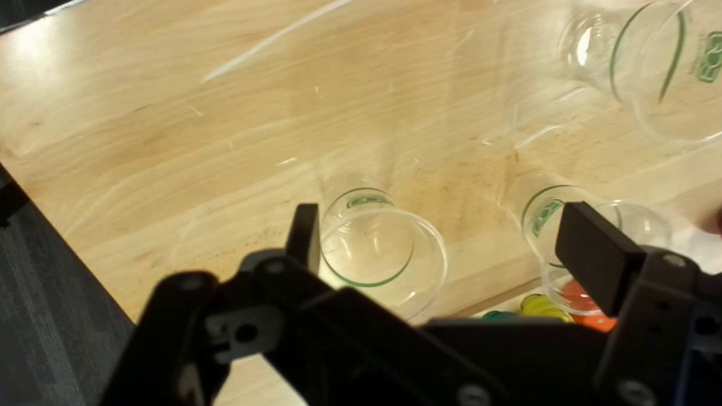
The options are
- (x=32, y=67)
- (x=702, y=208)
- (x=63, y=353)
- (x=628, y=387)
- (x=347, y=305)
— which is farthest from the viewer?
(x=63, y=353)

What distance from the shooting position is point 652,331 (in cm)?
8.1

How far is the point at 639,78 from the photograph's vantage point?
36.8cm

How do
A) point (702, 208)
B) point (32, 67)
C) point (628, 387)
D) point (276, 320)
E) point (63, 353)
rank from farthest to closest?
point (63, 353), point (702, 208), point (32, 67), point (276, 320), point (628, 387)

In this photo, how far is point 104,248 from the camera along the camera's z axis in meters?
0.378

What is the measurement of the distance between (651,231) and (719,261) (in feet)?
0.280

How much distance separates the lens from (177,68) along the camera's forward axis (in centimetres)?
33.2

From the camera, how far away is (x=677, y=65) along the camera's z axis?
37.0cm

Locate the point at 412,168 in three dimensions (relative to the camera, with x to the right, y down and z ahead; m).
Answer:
(0.044, -0.030, 0.372)

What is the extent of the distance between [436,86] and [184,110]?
0.201 metres

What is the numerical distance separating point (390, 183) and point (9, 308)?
1508 mm

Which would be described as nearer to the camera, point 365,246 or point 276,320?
point 276,320

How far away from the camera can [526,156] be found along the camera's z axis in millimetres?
380

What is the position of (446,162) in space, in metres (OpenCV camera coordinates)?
(0.074, -0.035, 0.374)

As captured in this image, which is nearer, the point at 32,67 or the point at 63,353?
the point at 32,67

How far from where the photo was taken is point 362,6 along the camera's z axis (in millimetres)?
329

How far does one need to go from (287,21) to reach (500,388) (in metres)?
0.315

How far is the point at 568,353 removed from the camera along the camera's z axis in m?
0.085

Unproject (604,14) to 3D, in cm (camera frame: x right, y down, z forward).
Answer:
(19.7, -15.3, 35.0)

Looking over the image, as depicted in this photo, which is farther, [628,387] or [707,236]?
[707,236]

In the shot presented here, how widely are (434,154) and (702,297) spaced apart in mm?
271

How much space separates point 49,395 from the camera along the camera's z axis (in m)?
1.504

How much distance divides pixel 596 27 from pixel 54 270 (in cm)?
151.8
